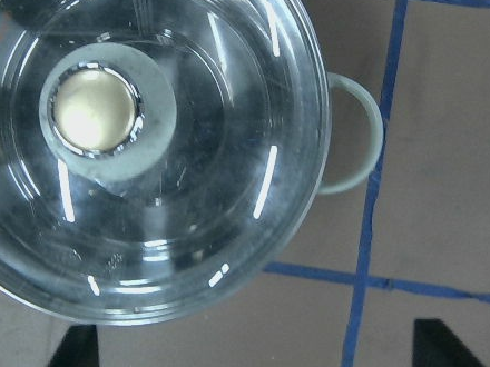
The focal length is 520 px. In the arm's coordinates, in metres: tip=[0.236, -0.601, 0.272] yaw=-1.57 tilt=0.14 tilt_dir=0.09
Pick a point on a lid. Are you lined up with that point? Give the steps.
Lid: at (118, 124)
Where the gripper would land: (240, 255)
Offset right in the image ~ -0.056 m
Offset up in the image ~ 0.072 m
Image right, in the arm's axes = (cos(yaw), sin(yaw)) = (cos(-1.57), sin(-1.57)) = (0.001, -1.000)
Image up, in the arm's axes = (-sin(yaw), cos(yaw)) = (1.000, 0.001)
Move = offset right * image right + offset up * image up = -0.056 * (0.001, -1.000) + 0.072 * (1.000, 0.001) = (0.072, 0.056) m
Target = tip + move = (0.236, -0.601) + (0.072, 0.056) = (0.308, -0.545) m
Length of the move = sqrt(0.072**2 + 0.056**2) = 0.091 m
Lined up (within 0.02 m)? 0.091 >= 0.02, so no
